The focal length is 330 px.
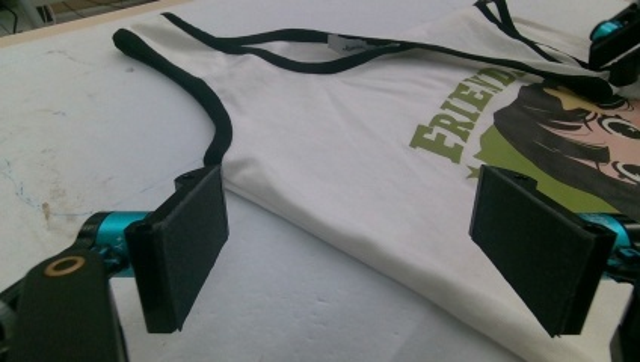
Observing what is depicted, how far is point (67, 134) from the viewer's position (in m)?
0.180

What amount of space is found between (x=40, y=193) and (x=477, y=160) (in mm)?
220

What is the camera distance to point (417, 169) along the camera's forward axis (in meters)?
0.174

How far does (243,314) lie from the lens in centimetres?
11.7

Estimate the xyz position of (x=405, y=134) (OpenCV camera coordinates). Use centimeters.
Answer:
(5.0, -2.7, 19.4)

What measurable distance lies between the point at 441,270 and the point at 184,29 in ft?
0.901

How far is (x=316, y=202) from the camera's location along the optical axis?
0.154m

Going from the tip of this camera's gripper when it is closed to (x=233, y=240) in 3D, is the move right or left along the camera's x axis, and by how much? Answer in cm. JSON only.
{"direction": "left", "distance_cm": 4.6}

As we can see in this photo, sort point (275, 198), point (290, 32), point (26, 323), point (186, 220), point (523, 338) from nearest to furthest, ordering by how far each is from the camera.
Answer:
1. point (26, 323)
2. point (186, 220)
3. point (523, 338)
4. point (275, 198)
5. point (290, 32)

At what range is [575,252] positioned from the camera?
0.066 meters

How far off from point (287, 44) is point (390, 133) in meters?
0.135

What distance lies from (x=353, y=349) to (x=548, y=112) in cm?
20.5

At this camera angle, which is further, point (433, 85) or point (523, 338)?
point (433, 85)

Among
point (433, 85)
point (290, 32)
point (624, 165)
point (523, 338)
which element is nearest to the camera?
point (523, 338)

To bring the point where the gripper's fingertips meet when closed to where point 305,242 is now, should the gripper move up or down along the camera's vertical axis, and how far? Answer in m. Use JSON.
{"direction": "down", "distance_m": 0.019}

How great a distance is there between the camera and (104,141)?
179mm

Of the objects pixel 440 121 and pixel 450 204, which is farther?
pixel 440 121

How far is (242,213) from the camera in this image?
14.9cm

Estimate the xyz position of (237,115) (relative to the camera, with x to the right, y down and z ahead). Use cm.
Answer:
(-5.0, -4.0, 20.0)

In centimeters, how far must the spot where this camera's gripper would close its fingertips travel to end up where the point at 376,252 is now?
3.6

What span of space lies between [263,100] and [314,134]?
0.048m

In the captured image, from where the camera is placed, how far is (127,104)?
20.3 centimetres

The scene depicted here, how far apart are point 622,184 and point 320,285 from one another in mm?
171

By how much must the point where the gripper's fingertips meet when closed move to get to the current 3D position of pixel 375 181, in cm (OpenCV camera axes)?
(1.8, -0.7, 5.3)

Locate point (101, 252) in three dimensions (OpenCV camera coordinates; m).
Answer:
(-0.050, 0.016, 0.074)

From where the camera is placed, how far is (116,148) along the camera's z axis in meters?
0.175

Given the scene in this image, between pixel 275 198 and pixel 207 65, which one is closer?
pixel 275 198
